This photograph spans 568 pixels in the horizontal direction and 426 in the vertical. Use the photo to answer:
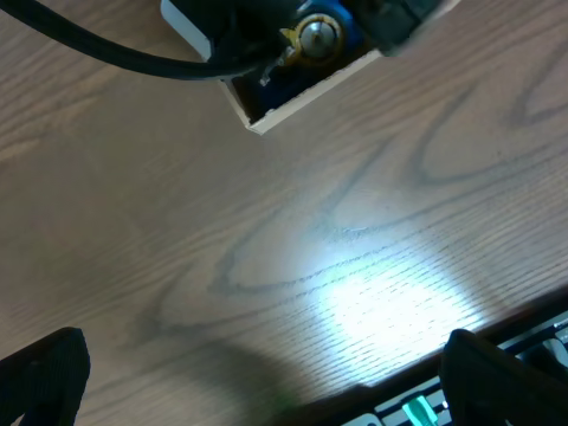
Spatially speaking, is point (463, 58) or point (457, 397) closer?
point (457, 397)

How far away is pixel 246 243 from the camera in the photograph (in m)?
0.370

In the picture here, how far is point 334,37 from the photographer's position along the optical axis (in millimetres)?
302

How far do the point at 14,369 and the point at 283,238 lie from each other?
0.304 m

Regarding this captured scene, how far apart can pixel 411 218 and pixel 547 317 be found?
146 mm

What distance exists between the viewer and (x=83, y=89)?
35.6 cm

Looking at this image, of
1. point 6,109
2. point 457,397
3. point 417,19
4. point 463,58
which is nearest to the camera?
point 457,397

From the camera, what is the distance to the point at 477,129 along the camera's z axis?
0.345 m

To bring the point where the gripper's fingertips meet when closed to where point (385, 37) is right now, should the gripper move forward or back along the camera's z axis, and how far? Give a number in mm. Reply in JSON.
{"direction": "forward", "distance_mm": 92}

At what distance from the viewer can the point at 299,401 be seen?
390 millimetres

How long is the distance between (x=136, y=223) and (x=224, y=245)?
9.0 cm

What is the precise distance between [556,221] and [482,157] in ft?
0.288

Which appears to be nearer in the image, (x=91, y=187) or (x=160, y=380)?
(x=91, y=187)

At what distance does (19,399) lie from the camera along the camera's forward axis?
6.8cm

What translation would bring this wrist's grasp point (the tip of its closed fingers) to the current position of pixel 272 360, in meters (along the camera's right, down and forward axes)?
(-0.005, 0.114, 0.291)

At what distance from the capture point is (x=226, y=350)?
387mm

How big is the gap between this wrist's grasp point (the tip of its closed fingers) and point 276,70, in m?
0.263

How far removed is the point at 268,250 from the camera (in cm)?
37.0

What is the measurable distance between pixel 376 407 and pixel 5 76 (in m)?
0.480

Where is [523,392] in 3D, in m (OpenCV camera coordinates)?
(0.042, 0.031, 0.069)

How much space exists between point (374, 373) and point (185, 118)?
0.306m

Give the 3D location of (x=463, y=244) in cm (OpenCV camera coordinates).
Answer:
(16.3, 2.9, 36.0)

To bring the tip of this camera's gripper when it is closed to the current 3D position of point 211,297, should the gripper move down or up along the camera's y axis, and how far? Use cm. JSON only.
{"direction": "down", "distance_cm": 5.1}

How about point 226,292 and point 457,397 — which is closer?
point 457,397

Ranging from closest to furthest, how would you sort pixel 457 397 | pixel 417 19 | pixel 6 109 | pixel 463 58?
pixel 457 397 → pixel 417 19 → pixel 463 58 → pixel 6 109

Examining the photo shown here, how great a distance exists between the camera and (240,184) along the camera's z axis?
36.2 cm

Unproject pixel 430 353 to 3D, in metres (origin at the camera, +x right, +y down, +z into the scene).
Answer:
(0.139, 0.135, 0.376)
